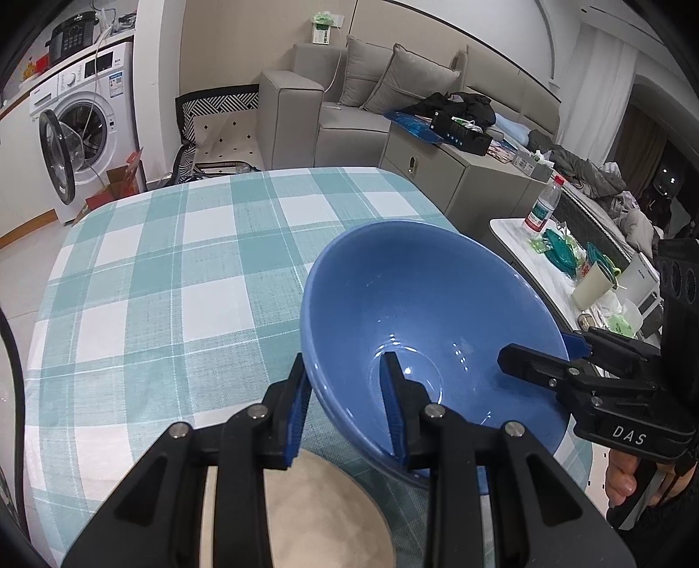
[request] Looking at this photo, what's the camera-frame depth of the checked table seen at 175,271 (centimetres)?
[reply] The depth is 27.2cm.
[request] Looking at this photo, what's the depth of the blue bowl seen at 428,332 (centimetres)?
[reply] The depth is 19.6cm.
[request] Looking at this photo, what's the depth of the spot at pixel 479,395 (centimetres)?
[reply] The depth is 16.3cm.
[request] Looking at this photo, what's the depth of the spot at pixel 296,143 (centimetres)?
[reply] The depth is 96.6cm.
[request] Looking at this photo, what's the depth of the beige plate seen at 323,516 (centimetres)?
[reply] The depth is 14.5cm.
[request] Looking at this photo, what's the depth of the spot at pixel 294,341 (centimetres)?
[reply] The depth is 25.0cm.
